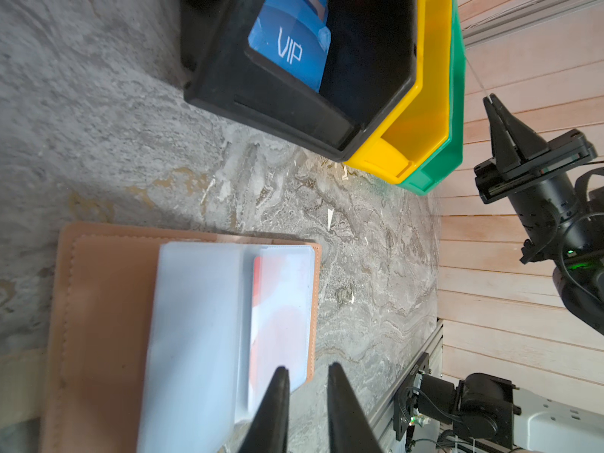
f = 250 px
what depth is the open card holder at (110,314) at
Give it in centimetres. 10.0
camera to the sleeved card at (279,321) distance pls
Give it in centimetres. 16.4
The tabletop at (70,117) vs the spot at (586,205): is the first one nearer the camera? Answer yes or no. yes
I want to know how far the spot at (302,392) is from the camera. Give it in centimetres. 20.4
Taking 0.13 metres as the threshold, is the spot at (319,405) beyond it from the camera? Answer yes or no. yes
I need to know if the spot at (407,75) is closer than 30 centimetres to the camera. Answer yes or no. yes
